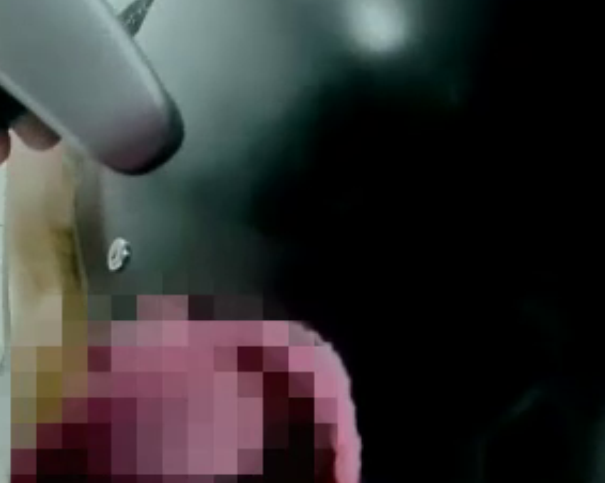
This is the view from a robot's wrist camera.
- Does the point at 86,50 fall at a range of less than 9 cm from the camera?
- Yes
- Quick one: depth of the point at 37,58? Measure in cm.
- 5.4 cm
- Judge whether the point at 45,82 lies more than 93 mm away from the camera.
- No
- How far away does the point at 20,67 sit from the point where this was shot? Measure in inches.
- 2.1 in
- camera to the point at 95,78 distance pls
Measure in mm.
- 63 mm
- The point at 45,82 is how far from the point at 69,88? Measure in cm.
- 0.6 cm
